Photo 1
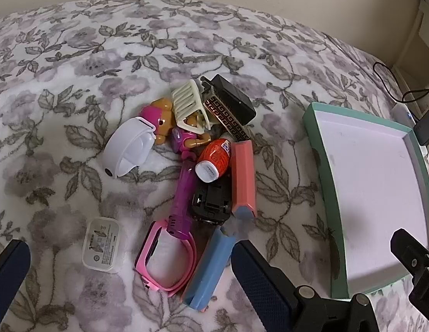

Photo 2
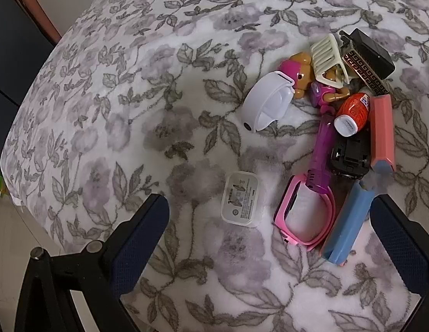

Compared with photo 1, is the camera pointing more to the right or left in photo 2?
left
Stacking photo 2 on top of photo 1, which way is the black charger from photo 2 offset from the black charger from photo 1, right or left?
right
